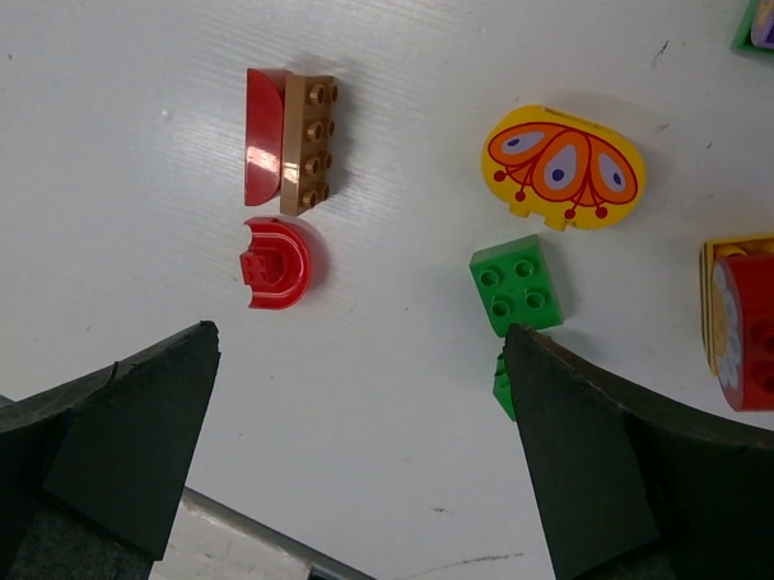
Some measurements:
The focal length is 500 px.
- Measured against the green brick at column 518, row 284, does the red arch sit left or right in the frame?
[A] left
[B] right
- [A] left
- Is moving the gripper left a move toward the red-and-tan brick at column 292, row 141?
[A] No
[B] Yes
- [B] Yes
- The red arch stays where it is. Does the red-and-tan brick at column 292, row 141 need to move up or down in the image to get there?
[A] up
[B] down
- [B] down
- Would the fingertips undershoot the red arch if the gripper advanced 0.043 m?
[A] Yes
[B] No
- [A] Yes
